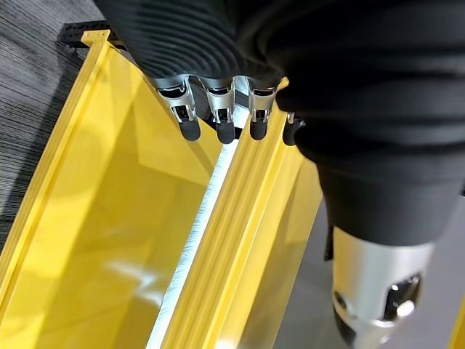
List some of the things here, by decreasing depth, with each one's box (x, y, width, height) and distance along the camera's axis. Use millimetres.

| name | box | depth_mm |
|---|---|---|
| black plastic part | [57, 20, 69, 29] | 440 |
| yellow plastic bin | [0, 31, 321, 318] | 430 |
| black plastic part | [216, 122, 19, 22] | 169 |
| black plastic part | [250, 119, 17, 22] | 162 |
| black plastic part | [283, 118, 17, 28] | 158 |
| black plastic part | [179, 119, 22, 23] | 156 |
| black plastic part | [333, 308, 23, 40] | 75 |

